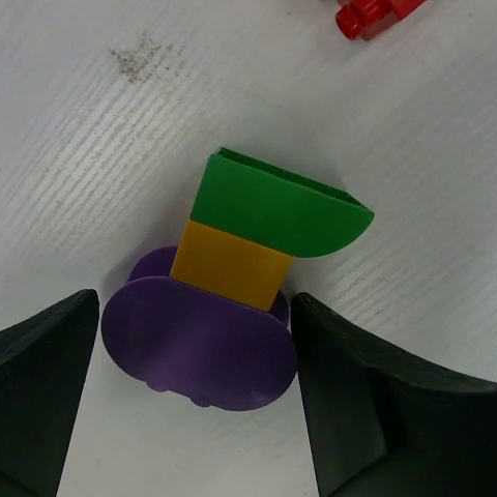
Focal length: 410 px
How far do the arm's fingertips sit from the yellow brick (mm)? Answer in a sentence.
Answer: Distance from the claw tips to the yellow brick is estimated at 38 millimeters.
